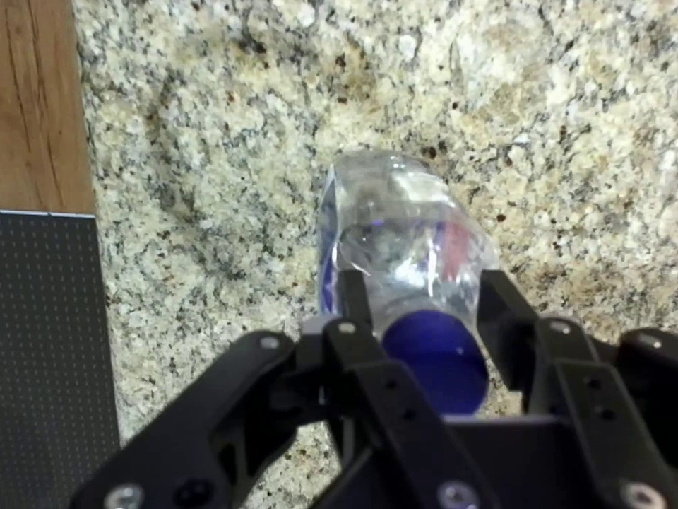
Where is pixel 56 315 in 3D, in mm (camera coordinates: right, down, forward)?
(-706, 153, 1285)

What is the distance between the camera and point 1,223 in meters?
1.20

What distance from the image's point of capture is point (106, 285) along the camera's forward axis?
326 millimetres

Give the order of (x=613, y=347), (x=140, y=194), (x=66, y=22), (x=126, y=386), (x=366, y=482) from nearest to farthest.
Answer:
(x=366, y=482) < (x=613, y=347) < (x=140, y=194) < (x=126, y=386) < (x=66, y=22)

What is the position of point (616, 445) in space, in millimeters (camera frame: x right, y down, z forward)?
(43, 29, 80)

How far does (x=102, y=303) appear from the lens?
127.8 cm

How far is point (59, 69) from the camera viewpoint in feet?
3.56

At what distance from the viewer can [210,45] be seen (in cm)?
27.4

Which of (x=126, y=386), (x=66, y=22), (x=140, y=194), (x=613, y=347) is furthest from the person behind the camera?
(x=66, y=22)

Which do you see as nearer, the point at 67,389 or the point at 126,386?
the point at 126,386

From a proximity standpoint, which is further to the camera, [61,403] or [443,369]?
[61,403]

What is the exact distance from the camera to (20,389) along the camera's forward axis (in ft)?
4.48

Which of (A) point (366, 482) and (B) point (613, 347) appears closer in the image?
(A) point (366, 482)

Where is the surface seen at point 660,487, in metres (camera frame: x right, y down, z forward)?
(0.044, 0.032, 0.071)

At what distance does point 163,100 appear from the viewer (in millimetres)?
284

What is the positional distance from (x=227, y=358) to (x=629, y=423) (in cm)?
7.8

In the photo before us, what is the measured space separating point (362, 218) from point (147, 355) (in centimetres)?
22.6

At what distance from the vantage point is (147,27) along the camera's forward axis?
270 millimetres

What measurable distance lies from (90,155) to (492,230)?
241 mm

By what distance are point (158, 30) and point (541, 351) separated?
0.25 metres

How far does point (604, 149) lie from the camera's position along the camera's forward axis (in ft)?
0.99

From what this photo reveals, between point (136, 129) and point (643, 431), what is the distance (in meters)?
0.28

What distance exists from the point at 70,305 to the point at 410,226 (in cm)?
130.5
